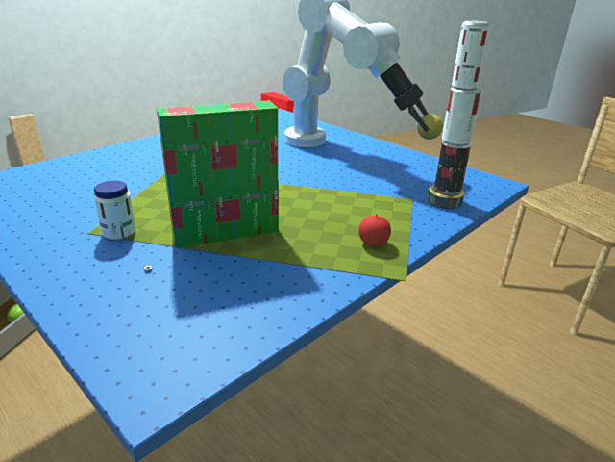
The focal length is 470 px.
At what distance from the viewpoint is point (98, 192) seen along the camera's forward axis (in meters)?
0.93

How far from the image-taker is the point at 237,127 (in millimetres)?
885

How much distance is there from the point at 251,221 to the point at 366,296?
0.975 ft

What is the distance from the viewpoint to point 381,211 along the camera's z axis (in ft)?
3.70

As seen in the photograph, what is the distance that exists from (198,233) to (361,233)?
1.086ft

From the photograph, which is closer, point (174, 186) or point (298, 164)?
point (174, 186)

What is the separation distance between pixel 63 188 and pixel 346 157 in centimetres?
78.1

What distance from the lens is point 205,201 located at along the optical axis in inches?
36.70

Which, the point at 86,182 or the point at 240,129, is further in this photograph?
the point at 86,182

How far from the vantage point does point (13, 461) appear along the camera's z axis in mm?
1412

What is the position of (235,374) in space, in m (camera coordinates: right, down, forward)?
(-0.101, 0.203, 0.672)

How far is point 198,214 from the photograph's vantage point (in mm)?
940

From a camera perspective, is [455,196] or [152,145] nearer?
[455,196]

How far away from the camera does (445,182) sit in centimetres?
112.6

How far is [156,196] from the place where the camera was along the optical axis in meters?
1.16

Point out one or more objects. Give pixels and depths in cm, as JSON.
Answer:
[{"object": "can", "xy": [452, 167], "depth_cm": 110.4}, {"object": "jar", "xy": [114, 210], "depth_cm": 94.4}, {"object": "box", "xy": [221, 170], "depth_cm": 91.4}]

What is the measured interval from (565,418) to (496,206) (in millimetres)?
911

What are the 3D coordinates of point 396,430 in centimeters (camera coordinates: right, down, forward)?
(28.9, 64.8, 154.1)
